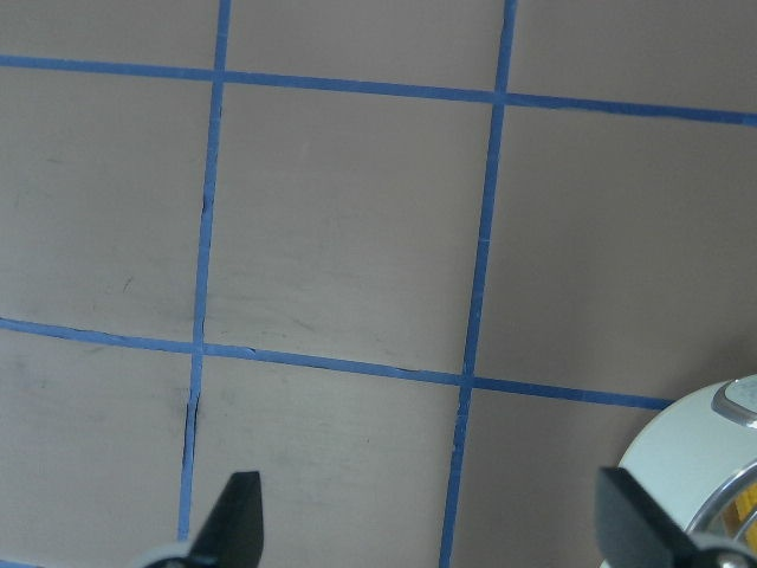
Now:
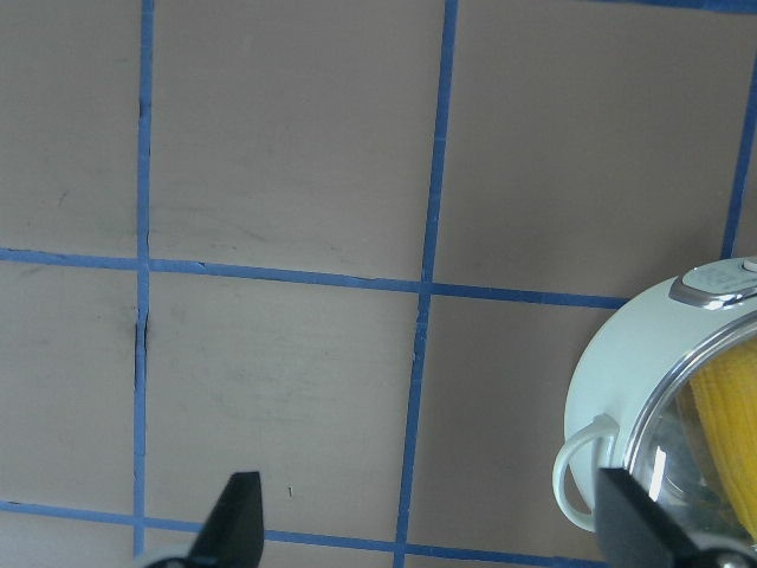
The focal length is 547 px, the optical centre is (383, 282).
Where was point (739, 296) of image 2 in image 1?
out of view
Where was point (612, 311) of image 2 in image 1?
[654, 413]
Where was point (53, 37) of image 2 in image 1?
[129, 139]
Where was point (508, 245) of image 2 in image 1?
[549, 343]
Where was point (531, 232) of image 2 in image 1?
[572, 331]
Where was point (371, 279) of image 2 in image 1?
[414, 371]
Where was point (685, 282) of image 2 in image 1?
[727, 395]
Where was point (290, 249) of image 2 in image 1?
[336, 338]
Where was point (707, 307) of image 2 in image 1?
[751, 425]
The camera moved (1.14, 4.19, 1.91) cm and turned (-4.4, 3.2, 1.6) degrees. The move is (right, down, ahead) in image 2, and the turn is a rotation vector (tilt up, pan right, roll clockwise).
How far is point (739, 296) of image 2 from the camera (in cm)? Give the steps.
Same point in image 1: out of view, so can't triangulate
Estimated depth: about 34.1 cm
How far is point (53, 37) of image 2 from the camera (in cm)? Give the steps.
Same point in image 1: (129, 139)
Lens distortion: small
With the camera's turn undone = (129, 139) rotated by (4.4, -3.2, -1.6) degrees = (80, 96)
Shift in y = 96 - 37 = 59 px
Pixels from centre = 96 - 282 = -186 px
Depth = (focal length * move down - pixels from centre * move ahead) / shift = (547 * 4.19 - (-186) * 1.91) / 59 = (2291.93 - (-355.26)) / 59 = 2647.19 / 59 = 44.9 cm
